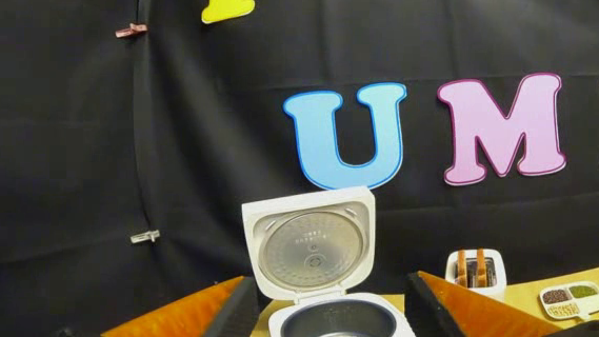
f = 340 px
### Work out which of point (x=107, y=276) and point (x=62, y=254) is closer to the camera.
point (x=62, y=254)

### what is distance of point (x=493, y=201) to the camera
792 millimeters

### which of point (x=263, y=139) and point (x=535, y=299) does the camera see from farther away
point (x=263, y=139)

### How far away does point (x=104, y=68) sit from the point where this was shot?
860 millimeters

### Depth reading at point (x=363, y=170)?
878 millimeters

